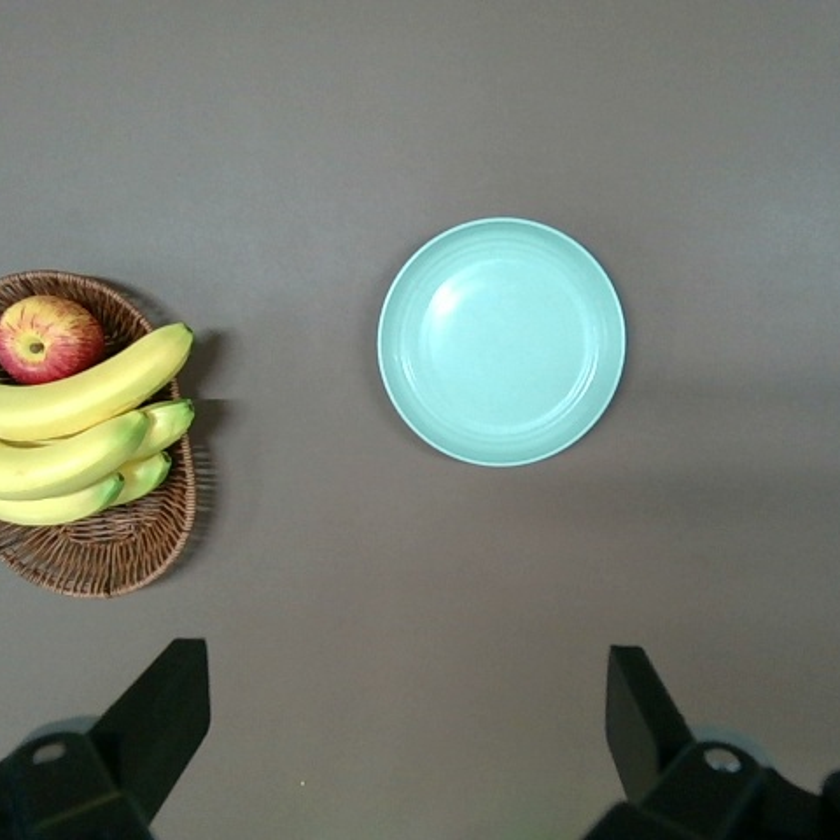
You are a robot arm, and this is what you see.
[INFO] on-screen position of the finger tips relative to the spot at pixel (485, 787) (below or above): above
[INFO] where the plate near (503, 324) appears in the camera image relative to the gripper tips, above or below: above
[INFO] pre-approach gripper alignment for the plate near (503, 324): 5 centimeters to the right, 11 centimeters up
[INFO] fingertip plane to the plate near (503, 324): 41 centimeters
